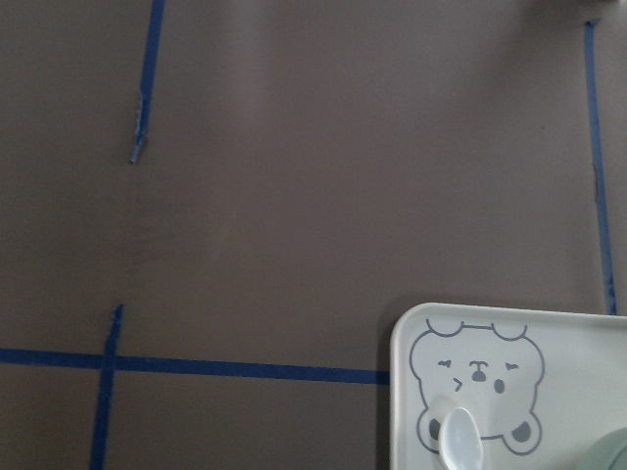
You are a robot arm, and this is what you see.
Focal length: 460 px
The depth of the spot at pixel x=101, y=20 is 36.9 centimeters.
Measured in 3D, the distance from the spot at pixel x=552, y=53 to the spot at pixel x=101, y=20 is 40.3 centimeters.
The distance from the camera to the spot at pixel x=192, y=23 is 38.1 centimeters.
